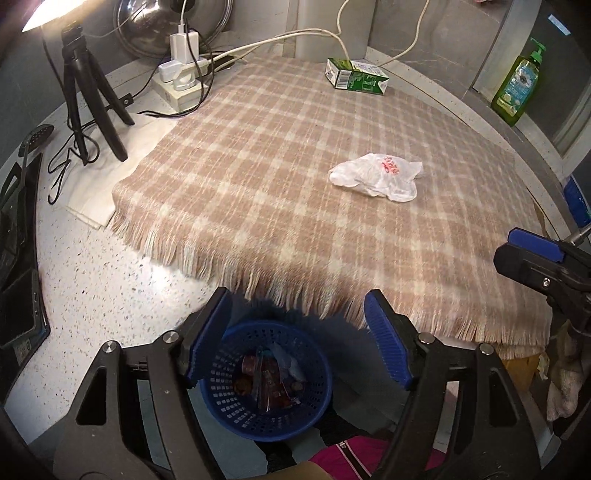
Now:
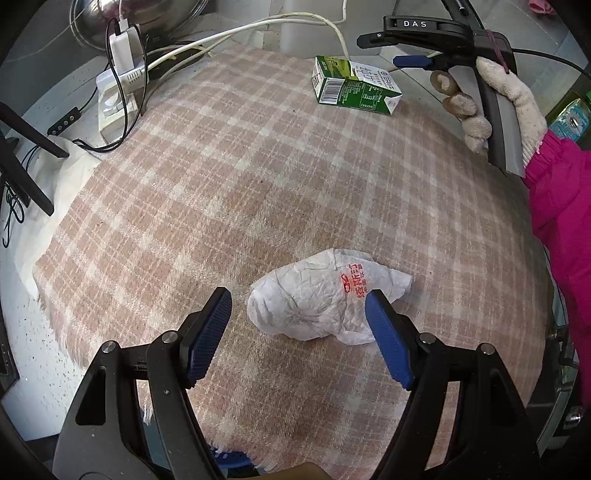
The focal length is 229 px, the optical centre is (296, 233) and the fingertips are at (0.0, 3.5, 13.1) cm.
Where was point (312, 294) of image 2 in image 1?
[368, 171]
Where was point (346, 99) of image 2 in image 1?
[352, 85]
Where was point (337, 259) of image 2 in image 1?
[375, 156]
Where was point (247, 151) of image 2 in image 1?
[300, 111]
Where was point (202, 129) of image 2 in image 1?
[264, 100]
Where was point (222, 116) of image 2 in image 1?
[275, 94]
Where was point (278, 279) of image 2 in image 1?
[345, 165]
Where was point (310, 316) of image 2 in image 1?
[370, 183]
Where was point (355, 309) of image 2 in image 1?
[395, 181]
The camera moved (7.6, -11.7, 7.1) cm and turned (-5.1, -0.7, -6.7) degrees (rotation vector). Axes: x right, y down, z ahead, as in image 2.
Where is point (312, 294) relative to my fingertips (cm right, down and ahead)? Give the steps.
Same point in image 1: (368, 171)
Lens distortion: small
Corrected for the turn = (368, 171) rotated by (5.1, 0.7, 6.7) degrees = (381, 158)
Parallax in y = 158 − 294 = -136 px
Pixels from centre = 158 − 233 = -75 px
Depth = (focal length × move down − pixels from centre × move ahead) ÷ parallax = (229 × (-11.7) − (-75) × 7.1) ÷ (-136) = (-2679.3 − (-532.5)) ÷ (-136) = -2146.8 ÷ (-136) = 15.8 cm
Right of the camera = (x − centre x) × depth ÷ focal length = (312 − 296) × 15.8 ÷ 229 = 1.1 cm
Down from the camera = (y − centre y) × depth ÷ focal length = (294 − 233) × 15.8 ÷ 229 = 4.2 cm
Offset = (right, down, depth) − fingertips = (1.1, 4.2, 15.8) − (0.0, 3.5, 13.1) = (1.1, 0.7, 2.7) cm
Between the fingers? no
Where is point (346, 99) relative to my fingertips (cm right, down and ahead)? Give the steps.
Same point in image 1: (352, 85)
Lens distortion: too large to triangulate
Depth ≈ 24.1 cm
Right of the camera ≈ 6.1 cm
Down from the camera ≈ -16.4 cm
Offset = (right, down, depth) − fingertips = (6.1, -16.4, 24.1) − (0.0, 3.5, 13.1) = (6.1, -19.9, 11.0) cm
Between the fingers? no
